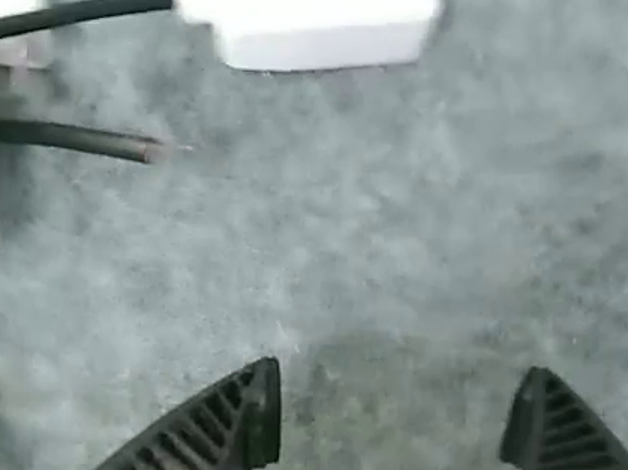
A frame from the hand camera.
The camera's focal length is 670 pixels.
Prompt: Estimate the depth separation of point x=29, y=379 relative to point x=541, y=379. No need to be exact.
Response: approx. 3 cm

Prompt: Give me the direct distance from point x=42, y=14 to point x=36, y=454. No need to be exact.
Response: approx. 10 cm

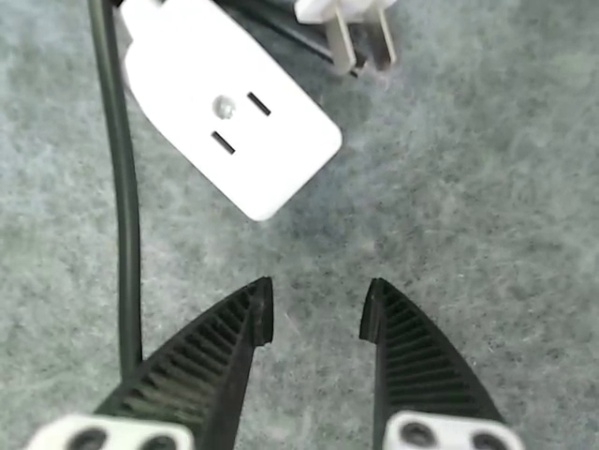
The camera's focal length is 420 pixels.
Prompt: Estimate the depth separation of point x=94, y=368 relative to point x=485, y=405. No need to be exact.
Response: approx. 6 cm

Prompt: Give me the direct distance from point x=320, y=234 to point x=94, y=368. No need to be exact.
Response: approx. 8 cm

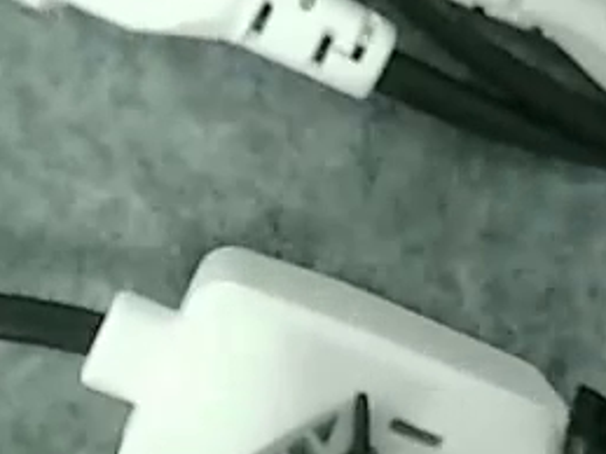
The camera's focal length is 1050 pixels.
Prompt: Give me the direct distance from point x=469, y=366 to point x=57, y=312. No need to be exact.
Response: approx. 5 cm

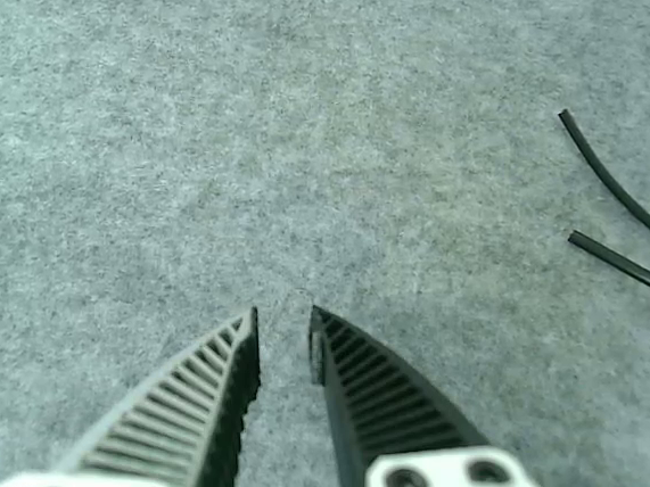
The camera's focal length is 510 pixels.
Prompt: Give me the direct distance from point x=575, y=22 to point x=351, y=223. No need to be exact.
Response: approx. 17 cm

